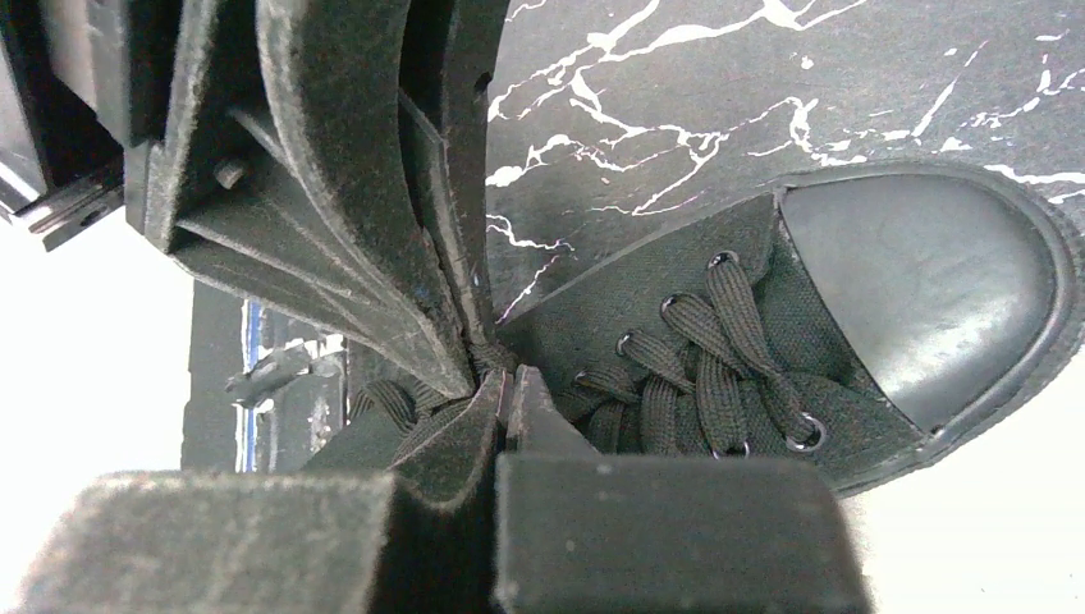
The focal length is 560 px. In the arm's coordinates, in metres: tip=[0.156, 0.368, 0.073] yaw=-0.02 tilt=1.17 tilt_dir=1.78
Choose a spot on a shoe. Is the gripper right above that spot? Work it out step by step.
Shoe: at (834, 325)
Where the gripper would land: (514, 378)
Error right in the picture ≈ 0.079 m
Error up in the picture ≈ 0.010 m
Picture right, in the arm's axes = (cos(yaw), sin(yaw)) = (cos(-0.02), sin(-0.02)) = (1.000, -0.020)
Picture up, in the arm's axes = (-sin(yaw), cos(yaw)) = (0.020, 1.000)
Move = error right · picture right + error up · picture up = 0.079 · (1.000, -0.020) + 0.010 · (0.020, 1.000) = (0.079, 0.008) m
Target = tip + move = (0.156, 0.368) + (0.079, 0.008) = (0.235, 0.376) m
Distance to move = √(0.079² + 0.008²) = 0.079 m
Lined up (within 0.02 m)? 0.079 ≥ 0.02, so no
